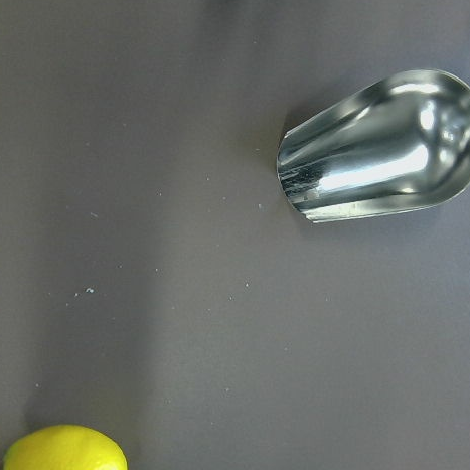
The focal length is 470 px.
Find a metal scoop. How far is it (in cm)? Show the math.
Position in the image: (385, 147)
Edge pixels: (414, 71), (465, 186)
Size in pixels = √((465 - 414)² + (186 - 71)²) = 126 px
Real size ≈ 8.9 cm
Distance = focal length · real size / size in pixels = 470 · 8.9 / 126 = 33.2 cm
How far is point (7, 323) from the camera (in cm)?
35.0
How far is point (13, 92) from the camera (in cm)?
33.2
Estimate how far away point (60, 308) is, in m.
0.352
